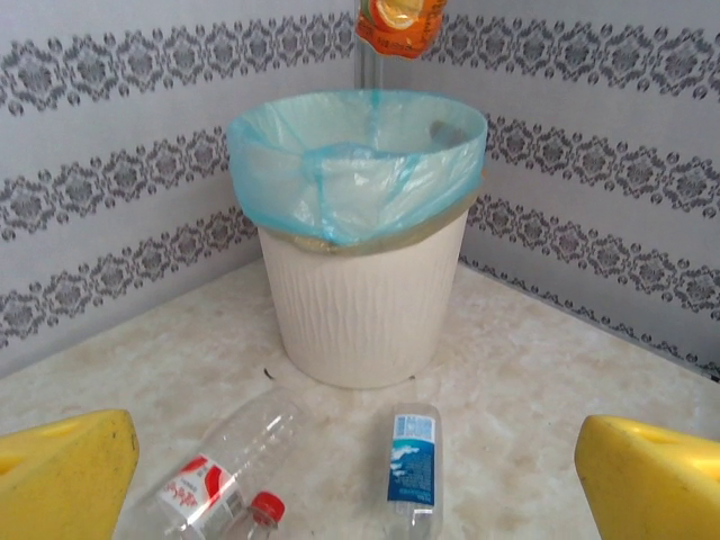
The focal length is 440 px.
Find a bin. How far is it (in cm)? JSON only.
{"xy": [371, 315], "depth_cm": 46.2}
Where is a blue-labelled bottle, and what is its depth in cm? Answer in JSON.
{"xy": [412, 473], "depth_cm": 39.3}
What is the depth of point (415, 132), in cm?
56.3
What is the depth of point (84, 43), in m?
0.50
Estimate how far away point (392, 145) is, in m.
0.58
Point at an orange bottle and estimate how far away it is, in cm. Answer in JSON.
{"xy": [399, 24], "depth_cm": 31.3}
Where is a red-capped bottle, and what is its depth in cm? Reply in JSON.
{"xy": [214, 489], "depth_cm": 37.7}
